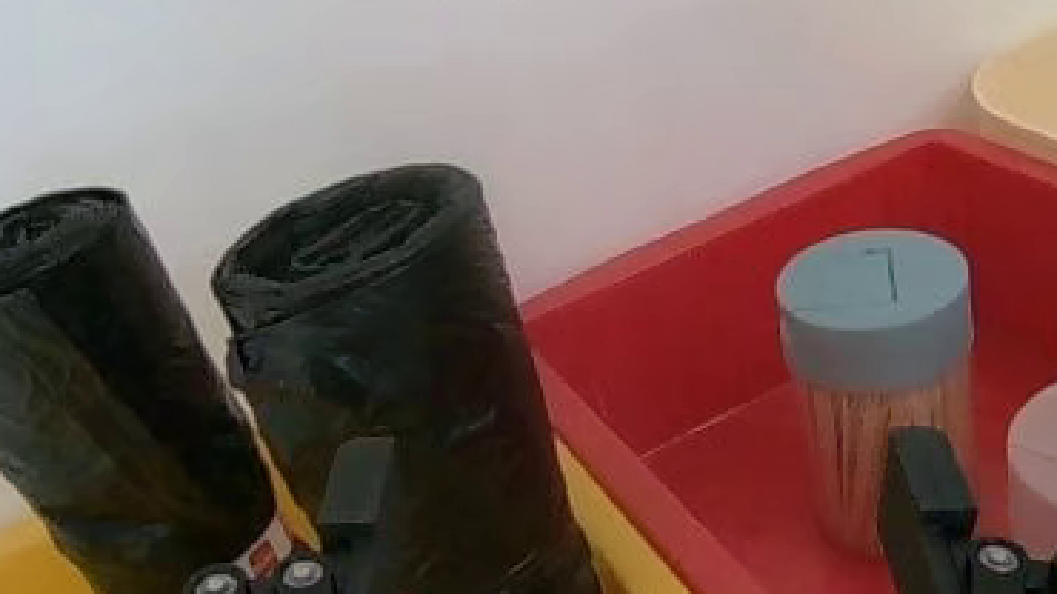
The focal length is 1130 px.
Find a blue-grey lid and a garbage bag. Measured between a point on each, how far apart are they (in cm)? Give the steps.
Blue-grey lid: pixel (872, 301), depth ≈ 29.8 cm
Garbage bag: pixel (369, 306), depth ≈ 18.2 cm
Gap across the image ≈ 10.8 cm
Depth gap = 29.8 - 18.2 = 11.6 cm
Straight-line distance = sqrt(gap across the image^2 + depth gap^2) = sqrt(10.8^2 + 11.6^2) = 15.8 cm
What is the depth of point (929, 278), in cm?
30.2
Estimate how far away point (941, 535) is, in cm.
14.8
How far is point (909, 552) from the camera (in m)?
0.152
